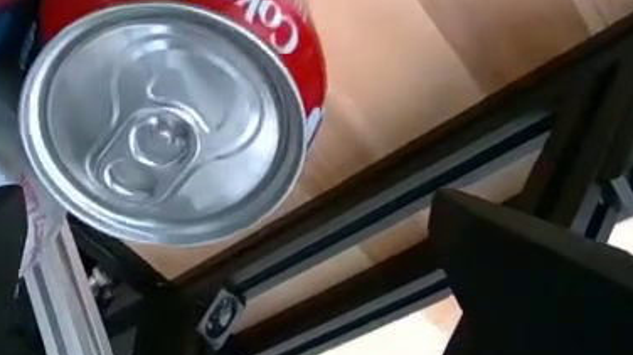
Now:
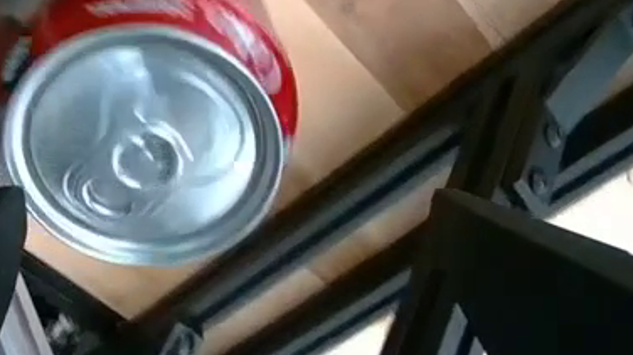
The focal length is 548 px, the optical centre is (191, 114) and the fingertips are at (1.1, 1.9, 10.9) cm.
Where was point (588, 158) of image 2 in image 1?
out of view
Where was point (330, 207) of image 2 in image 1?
[397, 184]
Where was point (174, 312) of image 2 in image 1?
[216, 278]
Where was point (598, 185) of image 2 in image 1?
out of view
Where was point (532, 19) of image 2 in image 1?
out of view
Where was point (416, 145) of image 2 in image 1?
[497, 128]
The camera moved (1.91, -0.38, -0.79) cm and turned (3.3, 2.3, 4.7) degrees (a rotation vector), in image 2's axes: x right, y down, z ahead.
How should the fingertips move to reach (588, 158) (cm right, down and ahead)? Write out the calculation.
Same point in image 1: out of view, so can't triangulate
Depth ~ 23.1 cm
Right of the camera ~ 16.9 cm
Down from the camera ~ 1.9 cm
Offset = (right, down, depth) - fingertips = (16.9, 1.9, 23.1) - (1.1, 1.9, 10.9) = (15.8, 0.0, 12.2) cm
Is that point where the fingertips would close? no
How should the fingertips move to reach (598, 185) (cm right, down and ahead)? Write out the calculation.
Same point in image 1: out of view, so can't triangulate
Depth ~ 23.8 cm
Right of the camera ~ 17.9 cm
Down from the camera ~ 3.2 cm
Offset = (right, down, depth) - fingertips = (17.9, 3.2, 23.8) - (1.1, 1.9, 10.9) = (16.8, 1.3, 12.9) cm
Is that point where the fingertips would close? no
